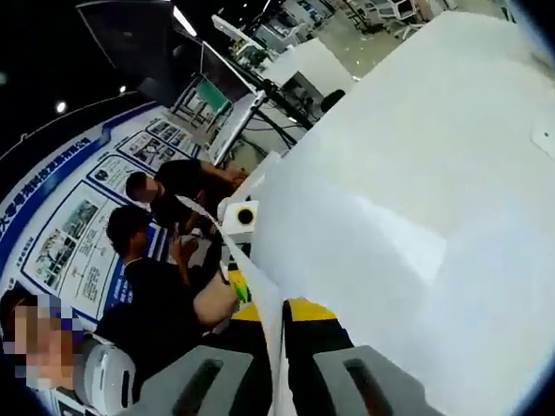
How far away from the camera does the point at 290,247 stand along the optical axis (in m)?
0.345

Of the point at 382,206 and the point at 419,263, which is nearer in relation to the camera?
the point at 419,263

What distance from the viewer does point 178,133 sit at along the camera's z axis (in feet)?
11.403

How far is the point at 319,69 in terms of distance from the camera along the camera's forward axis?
144.4 centimetres

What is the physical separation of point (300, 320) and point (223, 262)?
18.0cm

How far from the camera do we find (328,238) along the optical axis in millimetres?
291

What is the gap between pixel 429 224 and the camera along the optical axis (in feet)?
0.582

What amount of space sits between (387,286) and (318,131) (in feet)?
1.258

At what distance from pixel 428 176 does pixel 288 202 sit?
0.905ft

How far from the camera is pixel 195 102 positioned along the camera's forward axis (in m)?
4.112

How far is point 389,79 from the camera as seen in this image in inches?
13.05

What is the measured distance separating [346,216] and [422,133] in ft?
0.599

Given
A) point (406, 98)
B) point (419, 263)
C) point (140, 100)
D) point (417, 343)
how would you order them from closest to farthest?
point (417, 343)
point (419, 263)
point (406, 98)
point (140, 100)

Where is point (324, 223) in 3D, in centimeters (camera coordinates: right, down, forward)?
(7.5, 2.6, 31.0)

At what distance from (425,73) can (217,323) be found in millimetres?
770

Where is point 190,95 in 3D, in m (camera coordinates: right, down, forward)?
(-2.175, -2.788, 3.967)

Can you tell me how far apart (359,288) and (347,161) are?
220mm

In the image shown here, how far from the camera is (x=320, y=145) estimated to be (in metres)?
0.421

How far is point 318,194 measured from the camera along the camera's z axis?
0.352 metres

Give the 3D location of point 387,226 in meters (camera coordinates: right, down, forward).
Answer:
(0.139, 0.024, 0.222)

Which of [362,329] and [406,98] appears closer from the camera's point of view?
[362,329]

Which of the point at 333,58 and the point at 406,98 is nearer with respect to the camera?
the point at 406,98

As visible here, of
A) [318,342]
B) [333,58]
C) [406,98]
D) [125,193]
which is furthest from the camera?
[125,193]
